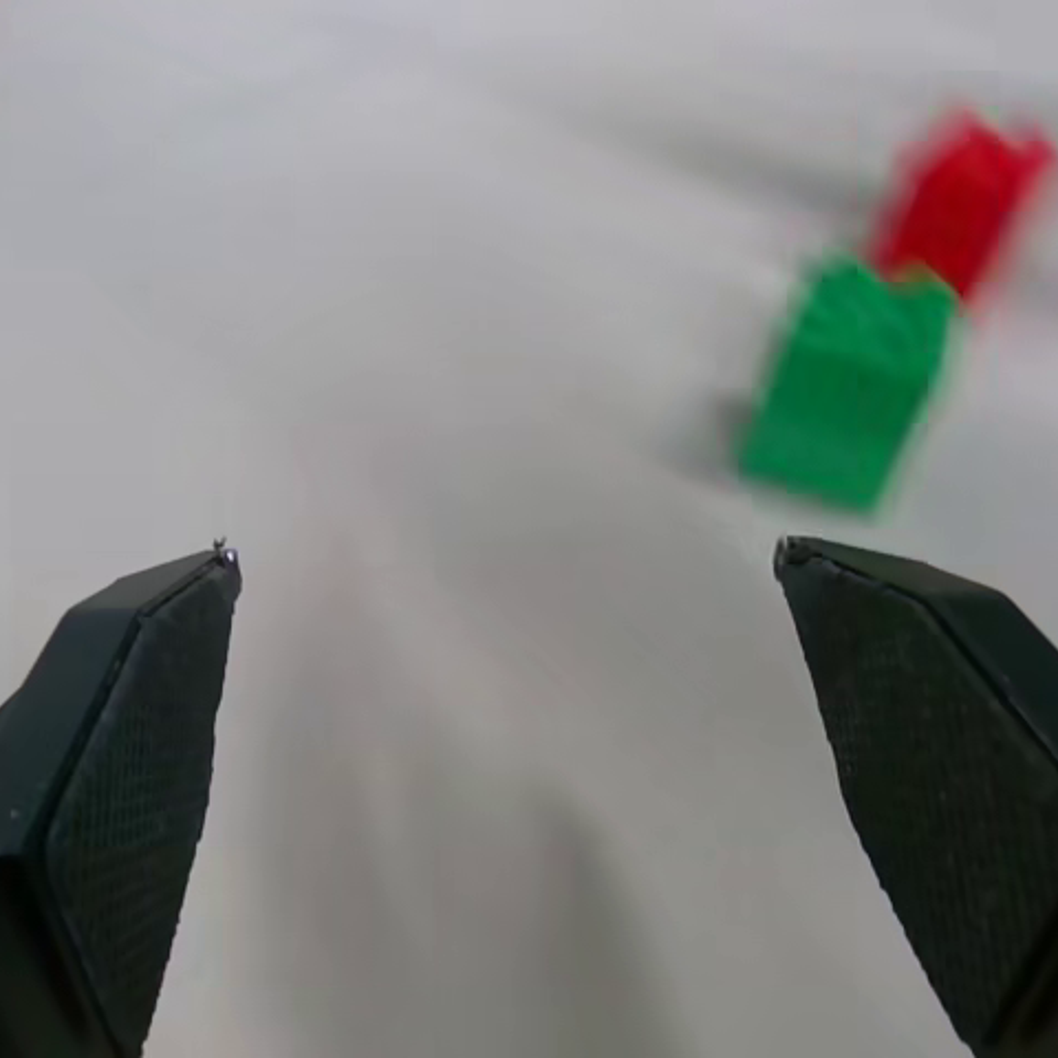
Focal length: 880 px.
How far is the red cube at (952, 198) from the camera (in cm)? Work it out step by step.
True size: about 3.3 cm
Opposite edges: (902, 167), (1016, 237)
Size in the image = sqrt((1016 - 902)^2 + (237 - 167)^2) = 134 px
Distance from the camera = focal length * true size / size in the image = 880 * 3.3 / 134 = 21.7 cm
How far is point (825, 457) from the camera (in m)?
0.18
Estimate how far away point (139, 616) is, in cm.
7.5
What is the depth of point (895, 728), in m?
0.08
